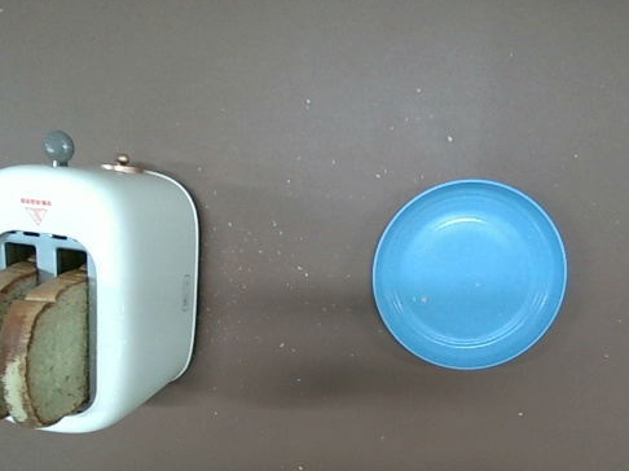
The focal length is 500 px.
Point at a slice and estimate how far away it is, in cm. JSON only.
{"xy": [44, 337], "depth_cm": 35.2}
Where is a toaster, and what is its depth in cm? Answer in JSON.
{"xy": [119, 219], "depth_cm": 39.3}
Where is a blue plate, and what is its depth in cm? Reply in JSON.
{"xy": [470, 259], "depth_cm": 53.0}
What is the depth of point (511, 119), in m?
0.51
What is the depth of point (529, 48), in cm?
49.1
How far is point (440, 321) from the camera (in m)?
0.55
